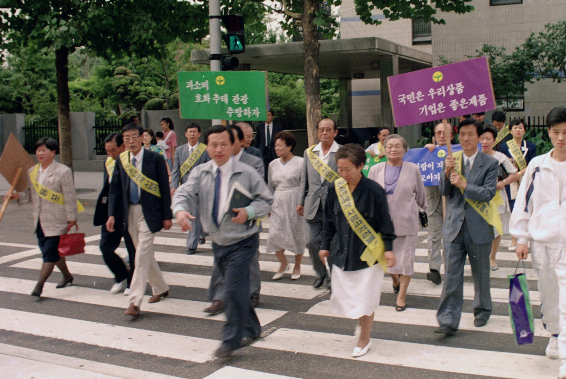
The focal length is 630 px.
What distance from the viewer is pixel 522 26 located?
62.5 ft

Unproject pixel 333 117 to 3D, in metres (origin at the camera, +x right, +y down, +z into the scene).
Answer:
(2.59, -3.70, 31.73)

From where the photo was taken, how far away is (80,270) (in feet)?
28.5

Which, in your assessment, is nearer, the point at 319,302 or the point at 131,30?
the point at 319,302

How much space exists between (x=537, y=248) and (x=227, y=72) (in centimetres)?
542

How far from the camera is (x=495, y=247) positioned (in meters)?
7.74

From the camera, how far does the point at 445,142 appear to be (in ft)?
19.1

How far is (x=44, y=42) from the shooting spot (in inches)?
571

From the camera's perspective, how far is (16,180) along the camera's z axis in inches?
298

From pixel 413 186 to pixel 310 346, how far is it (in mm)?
1996

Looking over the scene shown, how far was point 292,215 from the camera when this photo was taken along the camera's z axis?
7.52 m

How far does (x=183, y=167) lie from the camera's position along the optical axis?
9.55m

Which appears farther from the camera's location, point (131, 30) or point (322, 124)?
point (131, 30)

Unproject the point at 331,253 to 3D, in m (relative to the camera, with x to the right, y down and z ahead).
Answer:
(0.40, 0.52, 5.15)

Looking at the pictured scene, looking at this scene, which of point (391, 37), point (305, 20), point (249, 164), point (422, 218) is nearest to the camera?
point (249, 164)

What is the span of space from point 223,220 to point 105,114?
2701cm

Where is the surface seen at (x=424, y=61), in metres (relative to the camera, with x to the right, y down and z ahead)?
(4.68, -4.24, 20.18)

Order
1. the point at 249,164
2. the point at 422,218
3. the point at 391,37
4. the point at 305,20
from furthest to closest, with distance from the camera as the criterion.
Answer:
1. the point at 391,37
2. the point at 305,20
3. the point at 422,218
4. the point at 249,164

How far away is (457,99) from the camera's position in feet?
18.6

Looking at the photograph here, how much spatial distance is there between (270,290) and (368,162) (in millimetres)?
2270

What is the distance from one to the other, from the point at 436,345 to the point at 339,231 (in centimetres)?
125

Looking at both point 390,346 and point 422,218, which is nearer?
point 390,346

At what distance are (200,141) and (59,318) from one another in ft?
14.0
